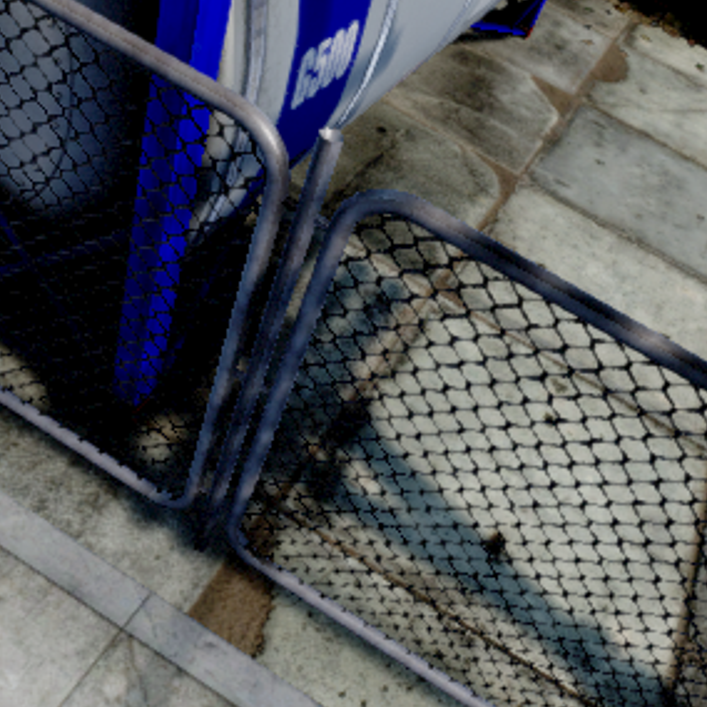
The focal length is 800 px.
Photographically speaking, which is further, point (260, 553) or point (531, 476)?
point (531, 476)

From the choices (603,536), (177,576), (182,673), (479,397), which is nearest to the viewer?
(182,673)

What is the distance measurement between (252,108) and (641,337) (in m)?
1.18

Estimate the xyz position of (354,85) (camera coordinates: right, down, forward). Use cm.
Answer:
(1, -144, 428)

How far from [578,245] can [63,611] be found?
4580 mm

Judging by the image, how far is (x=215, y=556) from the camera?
3.63 m

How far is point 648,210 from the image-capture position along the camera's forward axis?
6.92m

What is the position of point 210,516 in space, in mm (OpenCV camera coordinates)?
(-604, 691, 3396)

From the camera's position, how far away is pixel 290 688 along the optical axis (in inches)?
131

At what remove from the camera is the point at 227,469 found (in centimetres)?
314

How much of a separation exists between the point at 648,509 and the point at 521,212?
2.66 metres

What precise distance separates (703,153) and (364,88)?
5.00 metres

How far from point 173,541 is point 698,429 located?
3.46 m

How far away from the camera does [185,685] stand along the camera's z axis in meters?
3.23

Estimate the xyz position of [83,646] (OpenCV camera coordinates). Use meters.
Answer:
(-1.08, 1.17, 3.21)

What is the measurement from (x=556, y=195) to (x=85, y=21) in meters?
5.08

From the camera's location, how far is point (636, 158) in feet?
24.7

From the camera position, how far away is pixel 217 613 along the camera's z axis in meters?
3.46

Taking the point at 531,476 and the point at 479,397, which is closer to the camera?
the point at 531,476

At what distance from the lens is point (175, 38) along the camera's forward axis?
2534mm

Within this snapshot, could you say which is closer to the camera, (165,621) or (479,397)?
(165,621)

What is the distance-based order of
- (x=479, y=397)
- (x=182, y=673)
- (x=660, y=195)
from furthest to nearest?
(x=660, y=195) > (x=479, y=397) > (x=182, y=673)

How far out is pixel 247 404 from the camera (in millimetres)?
2841
